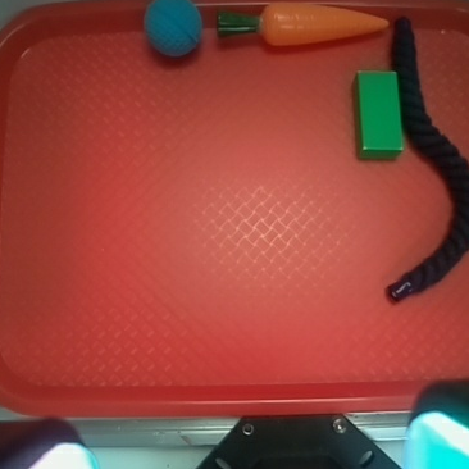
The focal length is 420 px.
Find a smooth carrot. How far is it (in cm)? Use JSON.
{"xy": [323, 26], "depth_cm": 29.2}
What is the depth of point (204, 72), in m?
0.305
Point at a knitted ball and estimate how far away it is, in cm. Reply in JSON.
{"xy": [174, 26], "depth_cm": 27.9}
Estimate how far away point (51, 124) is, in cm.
30.2
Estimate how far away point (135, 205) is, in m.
0.298
